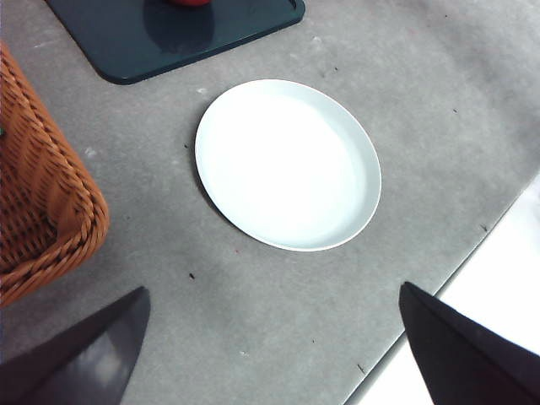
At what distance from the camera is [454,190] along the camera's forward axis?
1.434ft

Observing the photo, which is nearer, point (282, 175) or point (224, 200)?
point (224, 200)

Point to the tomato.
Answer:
(190,2)

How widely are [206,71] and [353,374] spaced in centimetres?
32.2

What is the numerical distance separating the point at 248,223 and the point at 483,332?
26.1 cm

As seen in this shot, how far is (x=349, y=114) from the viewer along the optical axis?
16.17 inches

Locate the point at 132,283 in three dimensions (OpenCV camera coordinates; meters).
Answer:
(-0.110, 0.062, 0.295)

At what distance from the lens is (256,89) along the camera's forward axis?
1.290ft

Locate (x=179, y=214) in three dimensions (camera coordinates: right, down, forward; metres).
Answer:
(-0.083, 0.010, 0.328)

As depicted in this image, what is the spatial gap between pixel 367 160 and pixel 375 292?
0.14 metres

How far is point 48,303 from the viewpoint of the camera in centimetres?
27.3

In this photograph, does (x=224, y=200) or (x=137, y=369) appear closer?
(x=137, y=369)

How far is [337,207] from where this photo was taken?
0.38m

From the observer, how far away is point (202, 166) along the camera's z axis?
0.34 m

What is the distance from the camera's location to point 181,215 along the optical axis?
32.9 cm

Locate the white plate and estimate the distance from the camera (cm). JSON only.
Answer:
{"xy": [287, 164], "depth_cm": 37.9}

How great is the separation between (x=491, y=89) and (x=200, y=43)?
403mm

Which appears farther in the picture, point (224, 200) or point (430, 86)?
point (430, 86)

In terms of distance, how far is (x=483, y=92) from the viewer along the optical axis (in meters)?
0.53
